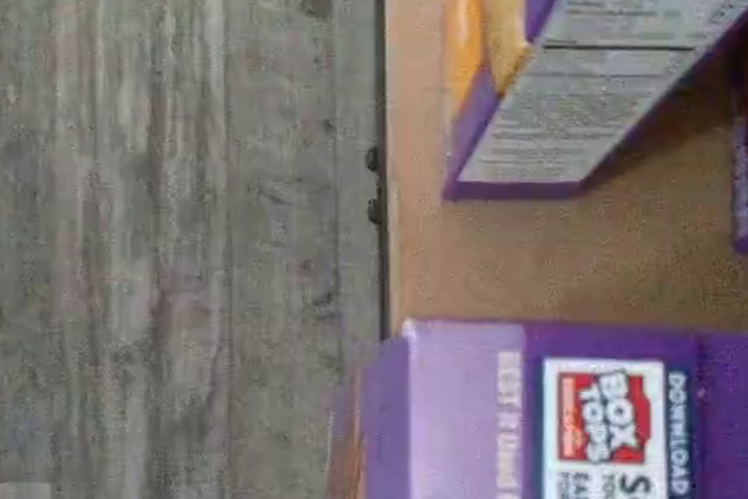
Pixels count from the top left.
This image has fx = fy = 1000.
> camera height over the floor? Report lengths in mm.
around 428 millimetres
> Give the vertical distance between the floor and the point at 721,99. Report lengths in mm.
around 73 millimetres
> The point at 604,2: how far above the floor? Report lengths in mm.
around 220 millimetres
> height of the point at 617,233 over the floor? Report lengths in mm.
around 72 millimetres
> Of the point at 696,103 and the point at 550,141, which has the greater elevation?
the point at 550,141
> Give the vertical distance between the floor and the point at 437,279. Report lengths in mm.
around 69 millimetres
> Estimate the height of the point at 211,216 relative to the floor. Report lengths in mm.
around 0 millimetres
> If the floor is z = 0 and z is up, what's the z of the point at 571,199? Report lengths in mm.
around 72 millimetres
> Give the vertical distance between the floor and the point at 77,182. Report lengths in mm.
around 0 millimetres
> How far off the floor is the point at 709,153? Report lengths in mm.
around 73 millimetres
